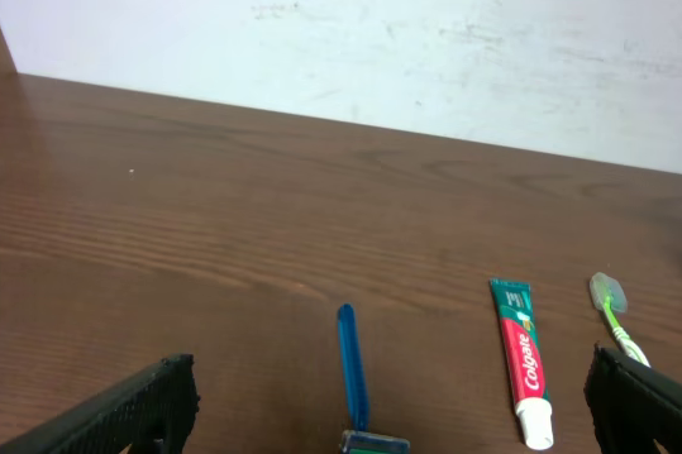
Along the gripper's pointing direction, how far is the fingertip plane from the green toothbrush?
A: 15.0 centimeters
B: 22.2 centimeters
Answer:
B
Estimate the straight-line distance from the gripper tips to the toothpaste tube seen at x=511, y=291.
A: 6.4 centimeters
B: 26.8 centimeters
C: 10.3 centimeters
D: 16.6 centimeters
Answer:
B
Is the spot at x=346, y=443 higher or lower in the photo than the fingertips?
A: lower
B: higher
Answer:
A
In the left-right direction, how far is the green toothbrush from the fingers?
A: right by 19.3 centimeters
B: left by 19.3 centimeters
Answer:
A
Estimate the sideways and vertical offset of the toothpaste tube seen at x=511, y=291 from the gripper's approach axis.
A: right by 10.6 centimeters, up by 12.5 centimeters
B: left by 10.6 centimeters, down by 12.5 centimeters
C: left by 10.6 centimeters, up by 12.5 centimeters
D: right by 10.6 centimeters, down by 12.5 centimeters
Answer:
D
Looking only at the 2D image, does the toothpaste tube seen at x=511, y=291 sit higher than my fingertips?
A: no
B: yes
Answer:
B
